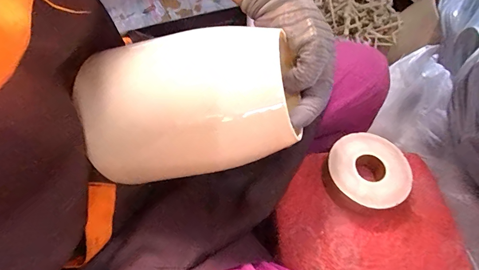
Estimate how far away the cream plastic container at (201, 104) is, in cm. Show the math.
Edge pixels: (73, 103), (291, 59)
Real size ≈ 21.1 cm
Apparent size = √((291 − 73)² + (103 − 59)²) = 222 px
Focal length ≈ 320 px
Distance = focal length × real size / apparent size = 320 × 21.1 / 222 = 30.4 cm
